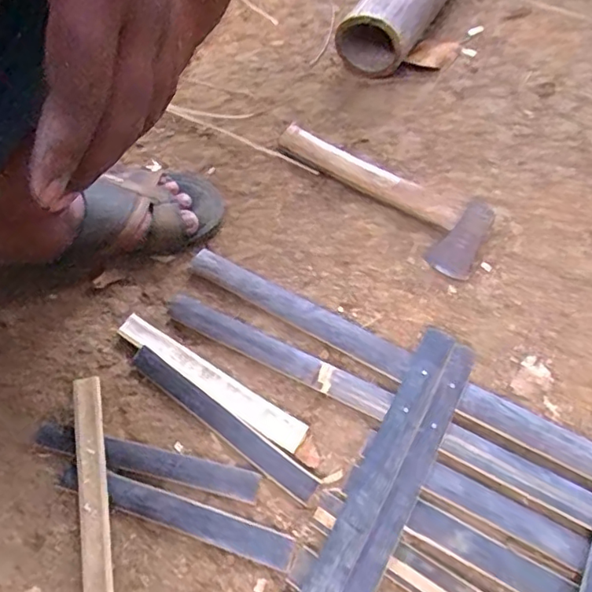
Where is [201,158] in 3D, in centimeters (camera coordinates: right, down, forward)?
(-12.2, -17.8, 70.3)

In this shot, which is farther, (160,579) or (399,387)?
(399,387)

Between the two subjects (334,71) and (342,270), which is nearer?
(342,270)

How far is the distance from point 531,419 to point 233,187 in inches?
16.07

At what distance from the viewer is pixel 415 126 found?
72.4 cm

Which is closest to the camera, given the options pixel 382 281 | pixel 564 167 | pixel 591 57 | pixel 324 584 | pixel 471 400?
pixel 324 584

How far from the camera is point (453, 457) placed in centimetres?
50.9

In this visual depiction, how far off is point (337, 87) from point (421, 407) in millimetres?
473

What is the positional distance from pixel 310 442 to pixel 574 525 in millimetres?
223

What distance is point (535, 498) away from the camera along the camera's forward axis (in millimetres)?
491

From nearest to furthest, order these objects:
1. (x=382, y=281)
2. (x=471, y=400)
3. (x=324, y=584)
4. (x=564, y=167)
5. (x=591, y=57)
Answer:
(x=324, y=584), (x=471, y=400), (x=382, y=281), (x=564, y=167), (x=591, y=57)

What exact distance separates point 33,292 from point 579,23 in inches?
33.05

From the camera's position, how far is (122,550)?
0.478 m

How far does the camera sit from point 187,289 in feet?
1.975

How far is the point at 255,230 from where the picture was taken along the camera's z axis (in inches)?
25.33

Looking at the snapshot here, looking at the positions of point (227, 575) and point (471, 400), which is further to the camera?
point (471, 400)

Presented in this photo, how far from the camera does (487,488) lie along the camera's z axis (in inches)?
19.60

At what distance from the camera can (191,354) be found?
55.8 cm

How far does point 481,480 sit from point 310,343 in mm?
196

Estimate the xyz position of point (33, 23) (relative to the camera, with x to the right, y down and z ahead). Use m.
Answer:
(-0.095, -0.099, 0.191)

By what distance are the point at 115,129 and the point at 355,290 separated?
422 millimetres

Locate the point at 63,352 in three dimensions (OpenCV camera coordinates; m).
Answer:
(-0.241, 0.058, 0.569)

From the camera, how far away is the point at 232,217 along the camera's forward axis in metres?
0.653
